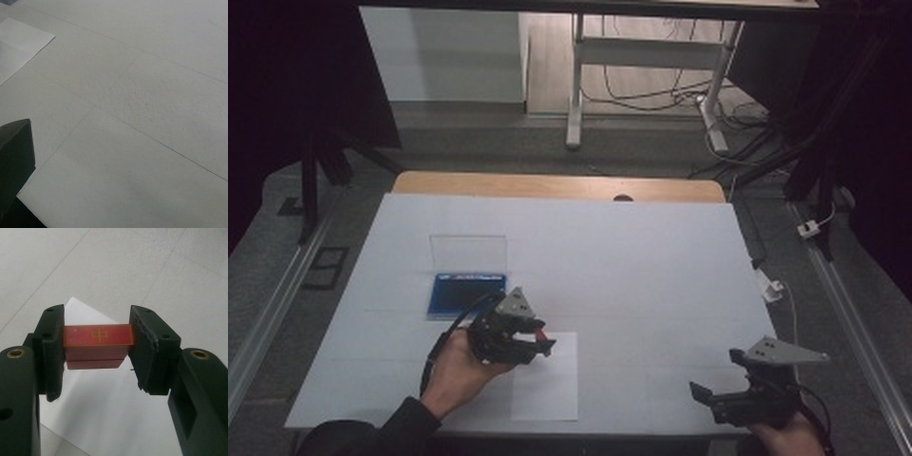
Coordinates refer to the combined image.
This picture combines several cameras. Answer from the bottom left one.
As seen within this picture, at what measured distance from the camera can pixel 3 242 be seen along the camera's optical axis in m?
0.200

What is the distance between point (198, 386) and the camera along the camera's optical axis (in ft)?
0.222

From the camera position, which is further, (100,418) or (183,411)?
(100,418)

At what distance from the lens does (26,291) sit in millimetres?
184

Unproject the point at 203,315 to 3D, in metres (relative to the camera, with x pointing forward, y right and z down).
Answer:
(0.217, 0.087, -0.026)

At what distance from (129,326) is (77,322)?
0.277 ft

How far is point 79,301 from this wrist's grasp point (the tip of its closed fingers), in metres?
0.094

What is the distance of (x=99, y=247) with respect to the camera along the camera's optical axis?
0.224 m

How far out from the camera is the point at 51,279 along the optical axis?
0.638 feet

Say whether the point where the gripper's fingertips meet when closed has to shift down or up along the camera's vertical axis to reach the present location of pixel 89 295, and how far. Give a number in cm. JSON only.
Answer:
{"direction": "up", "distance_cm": 4.0}

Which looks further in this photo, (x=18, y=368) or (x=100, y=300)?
(x=100, y=300)

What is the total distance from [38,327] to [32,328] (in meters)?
0.093

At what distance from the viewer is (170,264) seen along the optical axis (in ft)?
0.771

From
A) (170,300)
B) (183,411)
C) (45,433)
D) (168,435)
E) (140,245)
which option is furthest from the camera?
(140,245)

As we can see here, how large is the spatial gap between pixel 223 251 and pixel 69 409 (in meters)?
0.249

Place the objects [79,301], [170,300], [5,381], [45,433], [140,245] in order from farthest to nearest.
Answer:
[140,245]
[170,300]
[79,301]
[45,433]
[5,381]

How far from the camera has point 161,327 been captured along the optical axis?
93 millimetres

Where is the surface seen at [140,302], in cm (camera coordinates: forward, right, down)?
(20.6, 2.4, -3.8)

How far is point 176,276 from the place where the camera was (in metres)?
0.230

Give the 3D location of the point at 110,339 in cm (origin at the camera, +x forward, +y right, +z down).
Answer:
(10.4, -0.2, -0.1)

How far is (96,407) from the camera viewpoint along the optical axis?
159mm

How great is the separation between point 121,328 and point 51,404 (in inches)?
3.39

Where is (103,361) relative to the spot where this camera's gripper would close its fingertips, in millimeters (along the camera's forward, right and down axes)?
(12, 5, 16)

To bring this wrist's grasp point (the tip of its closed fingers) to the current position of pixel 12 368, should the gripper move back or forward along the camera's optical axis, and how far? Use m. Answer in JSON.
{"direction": "back", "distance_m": 0.043}

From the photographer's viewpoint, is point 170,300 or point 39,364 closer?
point 39,364

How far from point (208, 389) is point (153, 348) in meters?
0.027

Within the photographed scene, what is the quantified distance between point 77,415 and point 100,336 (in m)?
0.079
